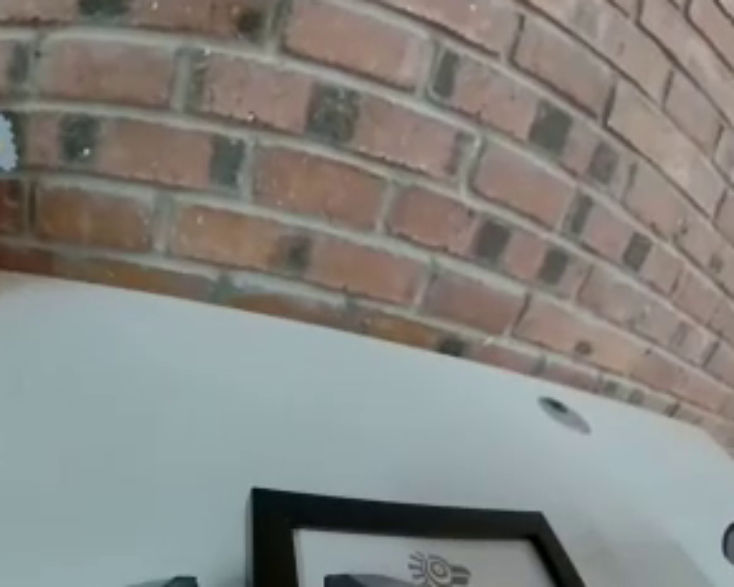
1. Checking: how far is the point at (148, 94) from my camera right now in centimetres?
approximately 26.0cm
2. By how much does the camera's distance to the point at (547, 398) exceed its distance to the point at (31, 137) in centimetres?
approximately 15.6cm
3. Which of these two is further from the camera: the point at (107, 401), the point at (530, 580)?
the point at (107, 401)
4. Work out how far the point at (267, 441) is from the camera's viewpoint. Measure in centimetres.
approximately 17.8cm
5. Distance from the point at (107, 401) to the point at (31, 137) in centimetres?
approximately 24.6cm
